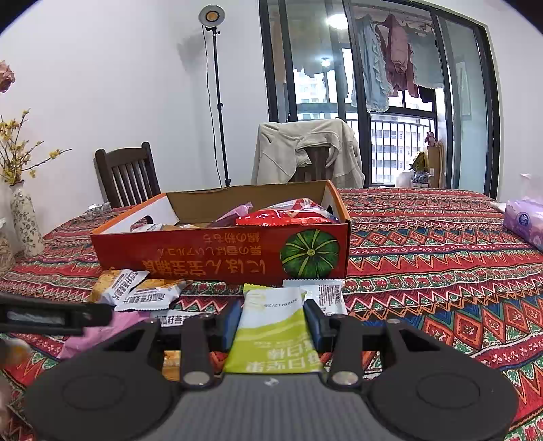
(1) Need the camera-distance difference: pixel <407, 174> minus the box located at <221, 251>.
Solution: Roughly 118.6 inches
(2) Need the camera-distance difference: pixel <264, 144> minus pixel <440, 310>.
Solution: Roughly 37.8 inches
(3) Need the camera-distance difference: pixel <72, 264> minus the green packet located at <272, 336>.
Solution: Roughly 10.0 inches
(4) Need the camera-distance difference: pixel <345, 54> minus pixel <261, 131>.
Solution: Roughly 19.6 inches
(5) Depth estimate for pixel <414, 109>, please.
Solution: Roughly 115.9 inches
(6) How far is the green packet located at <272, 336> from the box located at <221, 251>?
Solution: Roughly 6.7 inches
